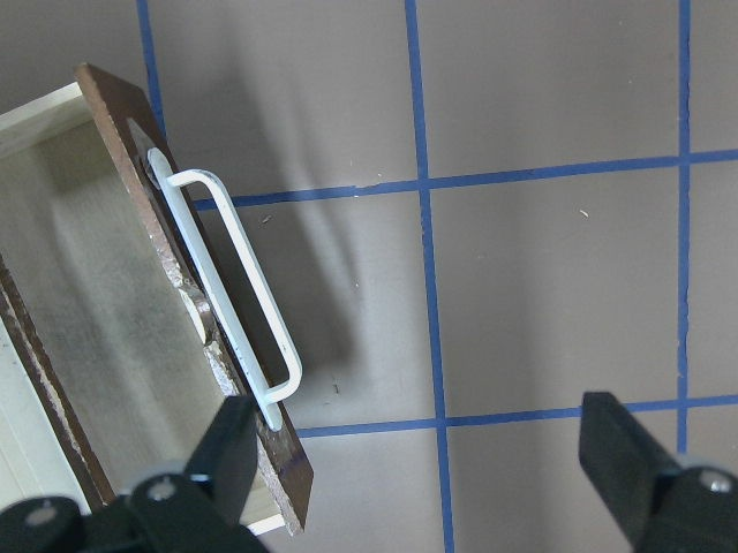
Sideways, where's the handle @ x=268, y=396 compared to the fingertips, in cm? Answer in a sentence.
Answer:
I need to move sideways to line up with the handle @ x=268, y=396, and the move is 9.1 centimetres to the left.
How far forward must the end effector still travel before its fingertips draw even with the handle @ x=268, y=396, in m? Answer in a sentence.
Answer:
The gripper's remaining advance to be level with the handle @ x=268, y=396 is 0.194 metres.
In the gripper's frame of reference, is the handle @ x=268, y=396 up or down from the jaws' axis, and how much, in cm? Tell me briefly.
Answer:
Move the gripper 8.7 centimetres down.
